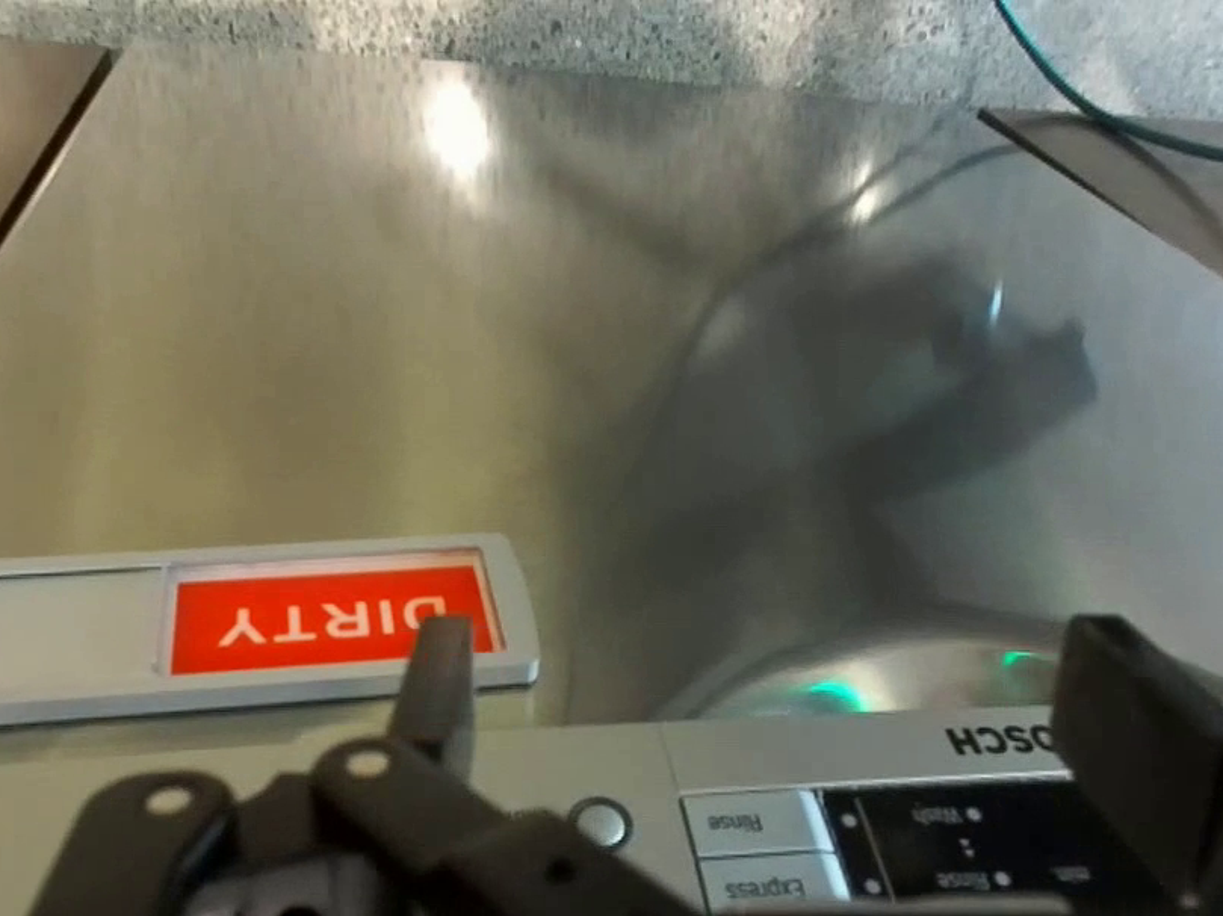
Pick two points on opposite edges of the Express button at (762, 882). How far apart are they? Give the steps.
Real size ≈ 2.9 cm
Edges: (703, 887), (842, 876)
Size in pixels = √((842 − 703)² + (887 − 876)²) = 139 px
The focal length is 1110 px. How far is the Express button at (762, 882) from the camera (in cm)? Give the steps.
Distance = focal length × real size ÷ size in pixels = 1110 × 2.9 ÷ 139 = 23.2 cm
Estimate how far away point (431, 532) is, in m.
0.313
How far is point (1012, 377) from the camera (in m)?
0.443
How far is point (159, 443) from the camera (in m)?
0.337
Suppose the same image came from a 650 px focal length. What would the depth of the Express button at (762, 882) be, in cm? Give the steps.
Distance = focal length × real size ÷ size in pixels = 650 × 2.9 ÷ 139 = 13.6 cm
